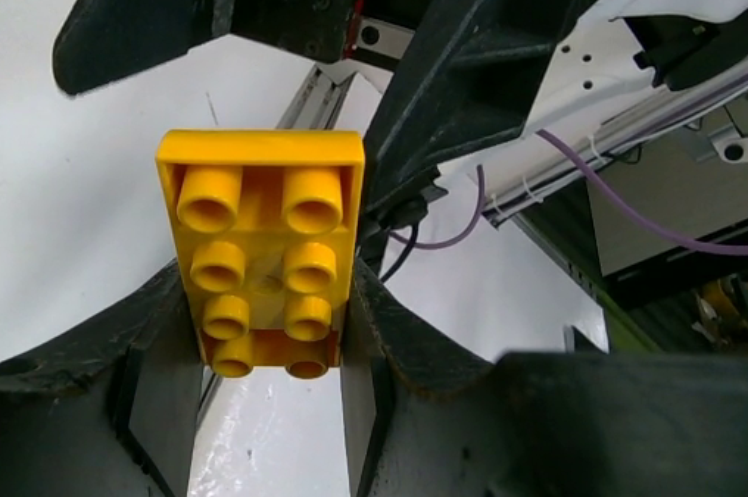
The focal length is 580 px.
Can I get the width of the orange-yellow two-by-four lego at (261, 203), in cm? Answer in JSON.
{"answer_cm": 3.2}
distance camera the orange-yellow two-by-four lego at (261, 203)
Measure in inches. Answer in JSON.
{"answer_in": 3.9}
